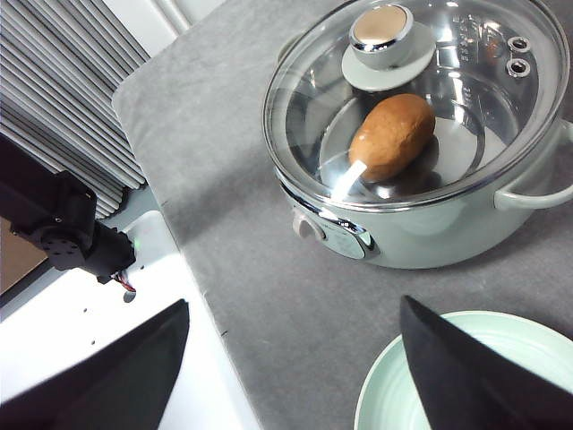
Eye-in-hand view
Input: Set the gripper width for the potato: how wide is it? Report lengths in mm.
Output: 78 mm
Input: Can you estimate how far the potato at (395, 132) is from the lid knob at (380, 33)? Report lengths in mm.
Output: 93 mm
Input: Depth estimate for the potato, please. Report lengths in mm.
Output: 358 mm
